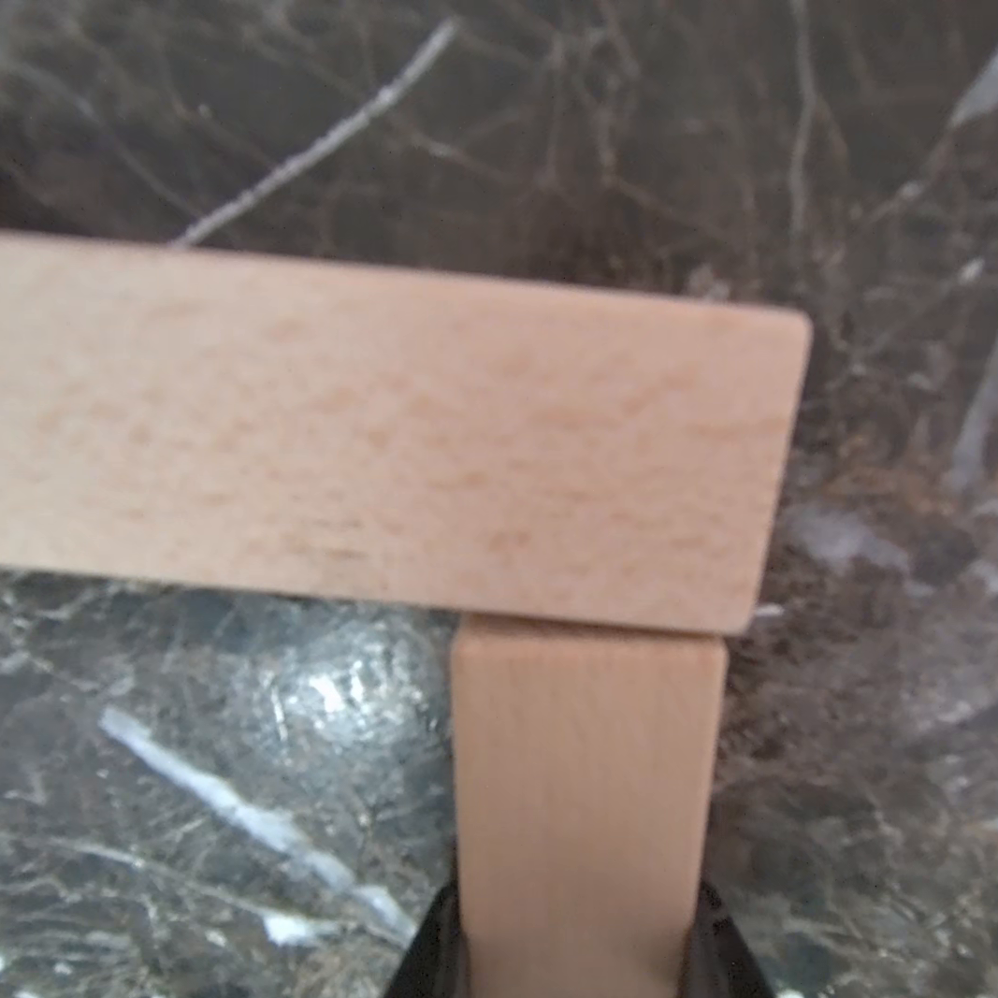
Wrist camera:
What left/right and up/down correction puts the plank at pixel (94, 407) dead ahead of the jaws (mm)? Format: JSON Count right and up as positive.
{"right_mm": -45, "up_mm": 74}

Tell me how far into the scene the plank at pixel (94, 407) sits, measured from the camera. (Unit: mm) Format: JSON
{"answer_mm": 59}

